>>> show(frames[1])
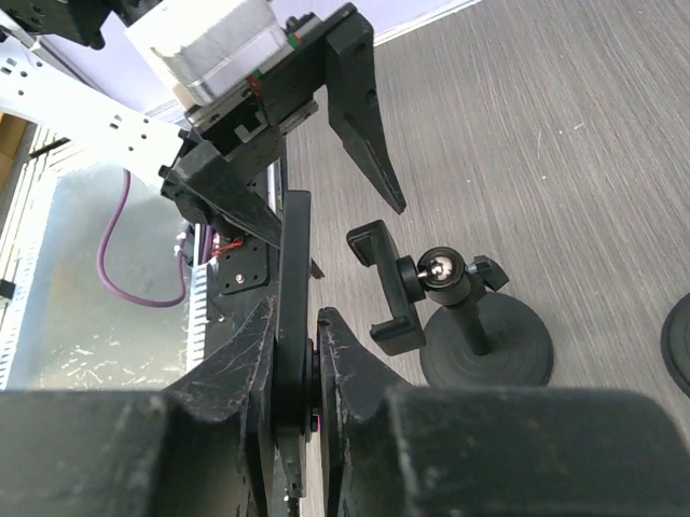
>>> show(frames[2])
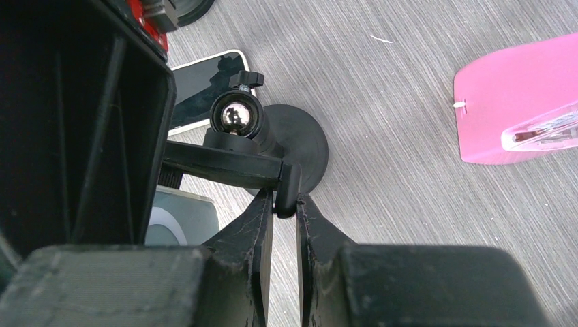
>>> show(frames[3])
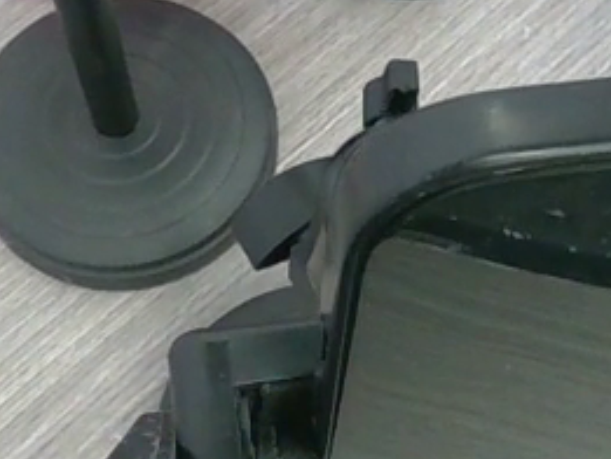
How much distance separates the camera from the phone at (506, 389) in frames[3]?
approx. 0.121 m
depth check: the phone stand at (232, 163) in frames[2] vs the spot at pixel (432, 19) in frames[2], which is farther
the spot at pixel (432, 19) in frames[2]
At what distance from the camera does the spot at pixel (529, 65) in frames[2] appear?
approx. 0.231 m
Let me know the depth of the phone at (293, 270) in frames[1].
approx. 0.114 m
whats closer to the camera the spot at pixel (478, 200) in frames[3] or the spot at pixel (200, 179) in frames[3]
the spot at pixel (478, 200) in frames[3]
